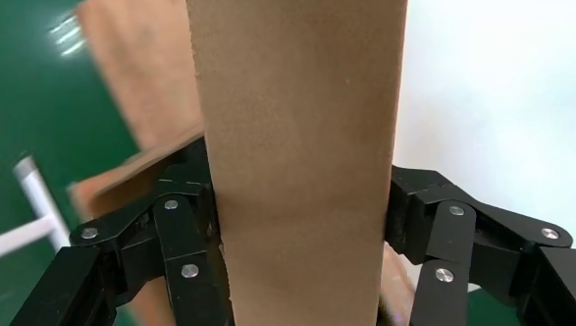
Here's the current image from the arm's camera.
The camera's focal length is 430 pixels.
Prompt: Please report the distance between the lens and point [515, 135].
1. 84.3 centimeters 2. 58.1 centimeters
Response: 2

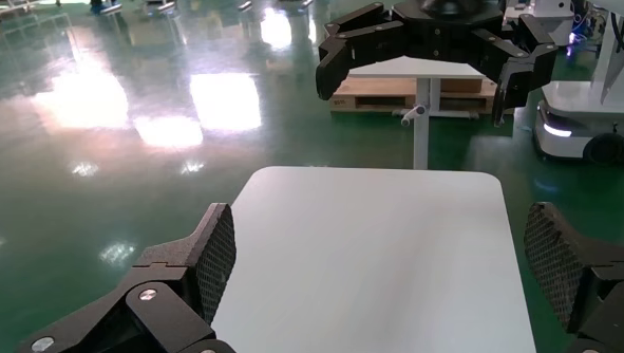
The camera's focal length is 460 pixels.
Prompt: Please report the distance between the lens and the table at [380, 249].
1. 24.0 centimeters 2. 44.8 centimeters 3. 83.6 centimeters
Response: 3

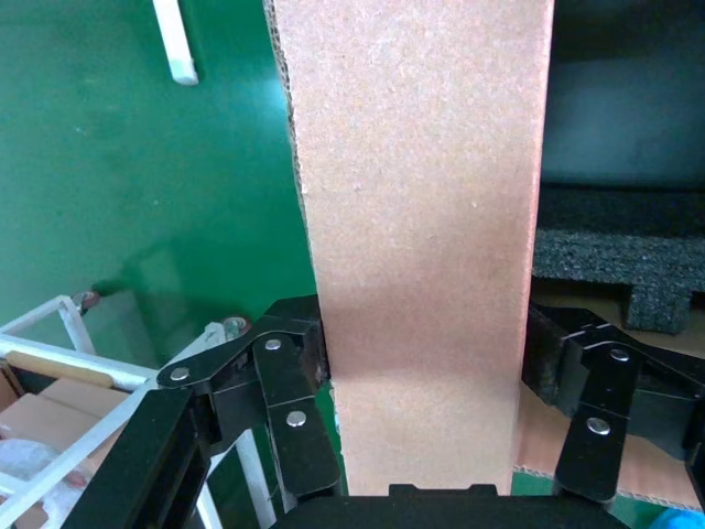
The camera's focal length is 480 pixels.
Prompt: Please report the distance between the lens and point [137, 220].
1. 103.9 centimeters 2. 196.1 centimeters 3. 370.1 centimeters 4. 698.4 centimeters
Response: 2

